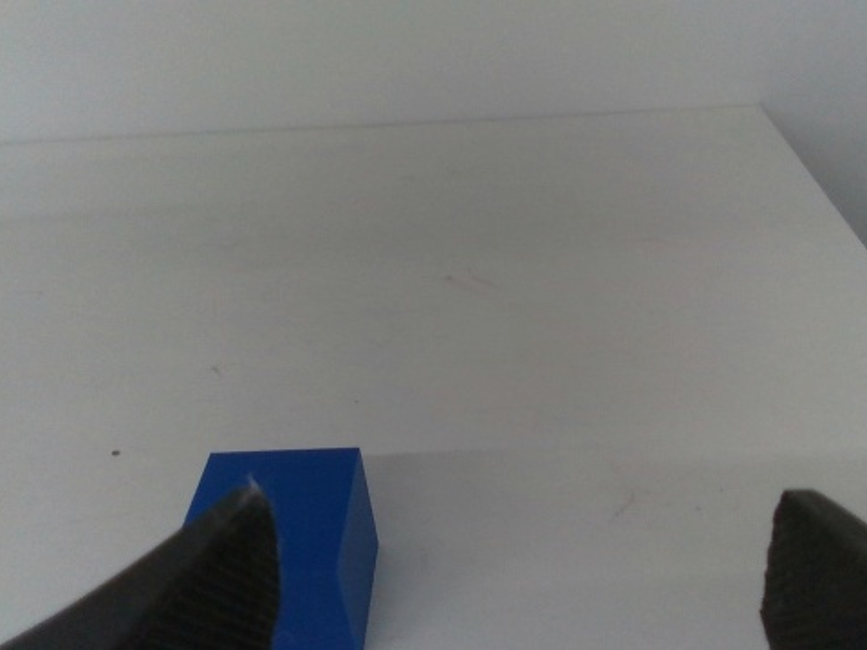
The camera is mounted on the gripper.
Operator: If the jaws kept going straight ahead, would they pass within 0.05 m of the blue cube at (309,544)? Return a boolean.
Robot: false
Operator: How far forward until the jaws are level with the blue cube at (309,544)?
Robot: Looking down the gripper's axis, the fingertips are behind the blue cube at (309,544) by 109 mm.
